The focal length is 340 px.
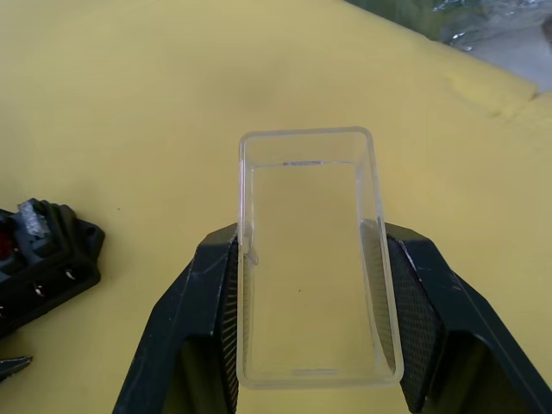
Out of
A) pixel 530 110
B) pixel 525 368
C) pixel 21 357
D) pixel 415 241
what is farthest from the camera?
pixel 530 110

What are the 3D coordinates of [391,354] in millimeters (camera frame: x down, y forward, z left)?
(33, 74, -25)

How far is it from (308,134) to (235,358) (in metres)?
0.068

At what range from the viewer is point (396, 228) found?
0.284 ft

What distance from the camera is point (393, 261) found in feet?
0.258

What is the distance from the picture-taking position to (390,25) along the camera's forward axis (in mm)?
266

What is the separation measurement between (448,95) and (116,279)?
0.766 feet

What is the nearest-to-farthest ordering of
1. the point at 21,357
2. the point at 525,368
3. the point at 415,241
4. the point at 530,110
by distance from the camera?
the point at 525,368 < the point at 415,241 < the point at 21,357 < the point at 530,110

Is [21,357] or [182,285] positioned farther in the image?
[21,357]

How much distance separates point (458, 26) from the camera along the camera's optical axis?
25.7 cm

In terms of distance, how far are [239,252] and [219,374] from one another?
28 mm

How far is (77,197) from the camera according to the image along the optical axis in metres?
0.190

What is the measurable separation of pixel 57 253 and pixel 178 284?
0.118m

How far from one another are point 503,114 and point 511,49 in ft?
0.231

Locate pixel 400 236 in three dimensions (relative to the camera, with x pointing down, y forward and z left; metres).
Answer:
(0.007, 0.080, -0.029)

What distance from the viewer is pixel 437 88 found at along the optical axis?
232 millimetres

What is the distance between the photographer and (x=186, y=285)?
2.62 inches

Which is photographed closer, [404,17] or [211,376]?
[211,376]

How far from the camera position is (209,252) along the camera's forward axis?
0.244ft

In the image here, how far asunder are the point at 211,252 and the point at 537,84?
27.0cm

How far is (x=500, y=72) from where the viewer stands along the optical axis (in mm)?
241

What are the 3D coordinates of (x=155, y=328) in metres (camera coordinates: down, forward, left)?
(0.022, 0.061, 0.022)

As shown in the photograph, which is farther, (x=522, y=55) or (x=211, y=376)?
(x=522, y=55)
